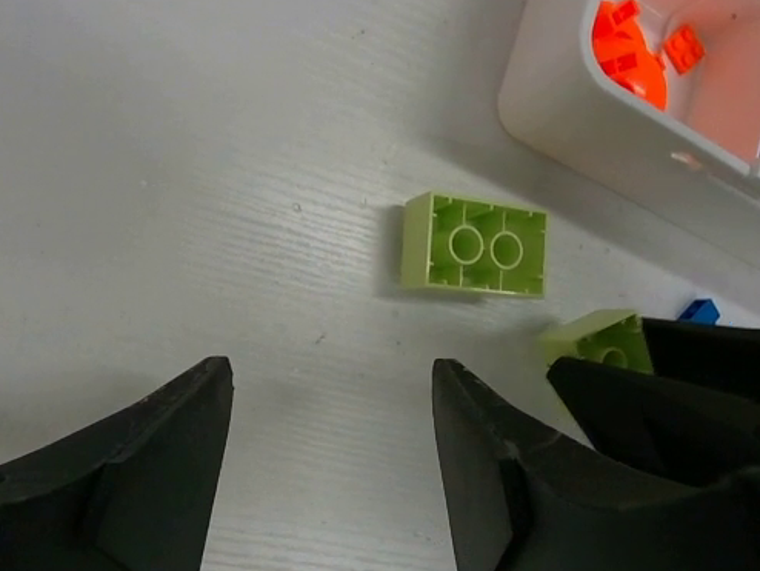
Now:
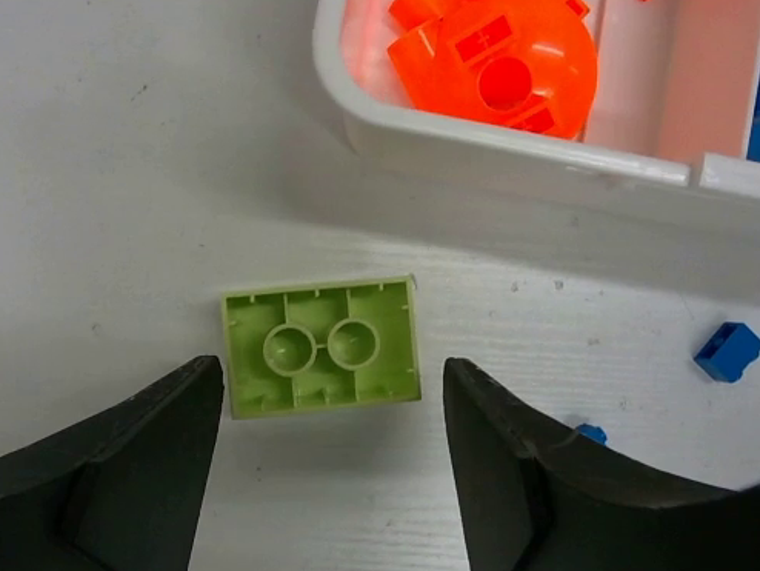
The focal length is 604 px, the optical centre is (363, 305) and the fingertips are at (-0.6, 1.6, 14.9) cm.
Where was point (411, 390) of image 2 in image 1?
[538, 291]
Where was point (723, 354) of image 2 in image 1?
[699, 317]
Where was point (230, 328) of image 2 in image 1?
[432, 218]
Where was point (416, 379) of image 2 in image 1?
[542, 284]
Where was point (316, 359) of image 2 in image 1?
[481, 256]
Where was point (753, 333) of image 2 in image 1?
[715, 307]
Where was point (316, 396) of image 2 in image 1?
[475, 282]
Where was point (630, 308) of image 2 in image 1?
[646, 277]
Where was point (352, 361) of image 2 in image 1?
[503, 262]
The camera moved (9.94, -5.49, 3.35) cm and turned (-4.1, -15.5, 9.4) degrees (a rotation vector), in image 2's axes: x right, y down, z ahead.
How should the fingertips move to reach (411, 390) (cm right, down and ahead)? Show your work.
Match in image 1: (538, 291)
Lens distortion: small
With the camera's turn undone = (538, 291) rotated by (4.1, 15.5, -9.4) degrees = (727, 196)
Parallax in x = 727 − 411 = 316 px
Pixels from centre = 727 − 363 = 364 px
Depth = (focal length × move right − pixels from centre × move ahead) ÷ parallax = (604 × 9.94 − 364 × 3.35) ÷ 316 = (6003.76 − 1219.4) ÷ 316 = 4784.36 ÷ 316 = 15.1 cm
Right of the camera = (x − centre x) × depth ÷ focal length = (411 − 363) × 15.1 ÷ 604 = 1.2 cm
Down from the camera = (y − centre y) × depth ÷ focal length = (390 − 305) × 15.1 ÷ 604 = 2.1 cm
From the fingertips = (right, down, depth) − fingertips = (1.2, 2.1, 15.1) − (-0.6, 1.6, 14.9) = (1.8, 0.5, 0.2) cm
Between the fingers? yes
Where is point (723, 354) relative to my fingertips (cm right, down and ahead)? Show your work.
Match in image 1: (699, 317)
Lens distortion: small
With the camera's turn undone = (699, 317) rotated by (4.1, 15.5, -9.4) degrees = (953, 188)
Parallax in x = 953 − 723 = 230 px
Pixels from centre = 953 − 363 = 590 px
Depth = (focal length × move right − pixels from centre × move ahead) ÷ parallax = (604 × 9.94 − 590 × 3.35) ÷ 230 = (6003.76 − 1976.5) ÷ 230 = 4027.26 ÷ 230 = 17.5 cm
Right of the camera ≈ 10.6 cm
Down from the camera ≈ 1.4 cm
From the fingertips = (right, down, depth) − fingertips = (10.6, 1.4, 17.5) − (-0.6, 1.6, 14.9) = (11.2, -0.2, 2.6) cm
Between the fingers? no
